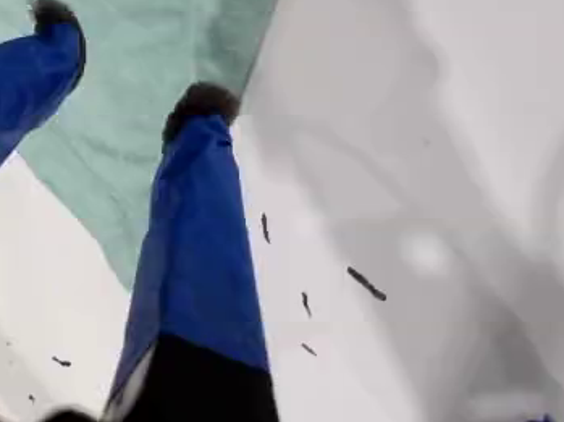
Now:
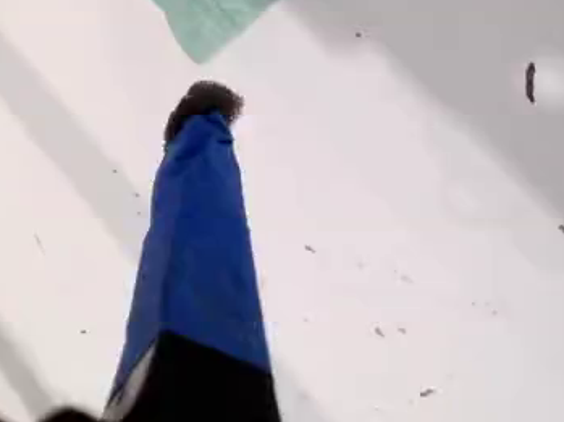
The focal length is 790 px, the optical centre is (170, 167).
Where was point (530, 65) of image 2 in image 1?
[264, 218]
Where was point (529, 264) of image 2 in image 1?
[286, 375]
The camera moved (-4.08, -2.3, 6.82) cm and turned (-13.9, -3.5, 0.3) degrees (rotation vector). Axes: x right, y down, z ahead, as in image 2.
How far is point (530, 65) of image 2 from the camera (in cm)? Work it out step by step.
Match in image 1: (264, 218)
Lens distortion: small
Without the rotation = (264, 218) rotated by (13.9, 3.5, -0.3) degrees = (315, 24)
Shift in x = 315 − 530 = -215 px
Pixels from centre = 315 − 170 = 145 px
Depth = (focal length × move right − pixels from centre × move ahead) / shift = (790 × (-4.08) − 145 × 6.82) / (-215) = (-3223.2 − 988.9) / (-215) = -4212.1 / (-215) = 19.6 cm
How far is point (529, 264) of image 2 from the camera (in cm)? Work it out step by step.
Match in image 1: (286, 375)
Lens distortion: small
Without the rotation = (286, 375) rotated by (13.9, 3.5, -0.3) degrees = (332, 179)
Shift in x = 332 − 529 = -197 px
Pixels from centre = 332 − 170 = 162 px
Depth = (focal length × move right − pixels from centre × move ahead) / shift = (790 × (-4.08) − 162 × 6.82) / (-197) = (-3223.2 − 1104.84) / (-197) = -4328.04 / (-197) = 22.0 cm
